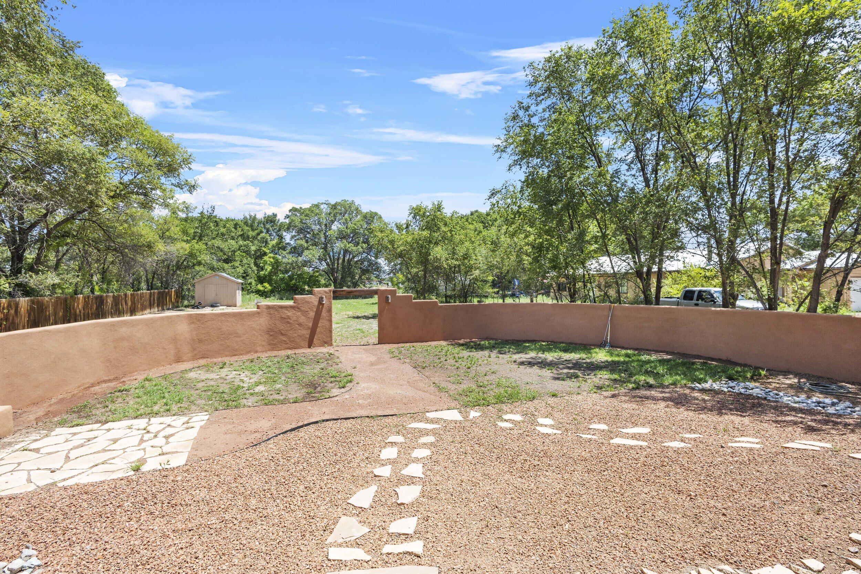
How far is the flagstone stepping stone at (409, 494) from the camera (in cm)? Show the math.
Endpoints: (394, 489), (421, 488)
Physical span ≈ 21.3 cm
Span in the image = sqrt((421 - 394)^2 + (489 - 488)^2) = 27 px
Focal length ≈ 420 px
Depth = focal length * physical span / span in the image = 420 * 21.3 / 27 = 331.3 cm
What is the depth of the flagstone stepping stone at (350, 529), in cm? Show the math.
Endpoints: (326, 541), (369, 530)
Physical span ≈ 30.0 cm
Span in the image = sqrt((369 - 326)^2 + (541 - 530)^2) = 44 px
Depth = focal length * physical span / span in the image = 420 * 30.0 / 44 = 286.4 cm
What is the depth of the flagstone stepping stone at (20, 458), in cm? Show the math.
Endpoints: (0, 460), (41, 455)
Physical span ≈ 40.5 cm
Span in the image = sqrt((41 - 0)^2 + (460 - 455)^2) = 41 px
Depth = focal length * physical span / span in the image = 420 * 40.5 / 41 = 414.9 cm
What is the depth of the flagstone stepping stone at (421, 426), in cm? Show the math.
Endpoints: (408, 424), (440, 426)
Physical span ≈ 36.1 cm
Span in the image = sqrt((440 - 408)^2 + (426 - 424)^2) = 32 px
Depth = focal length * physical span / span in the image = 420 * 36.1 / 32 = 473.8 cm
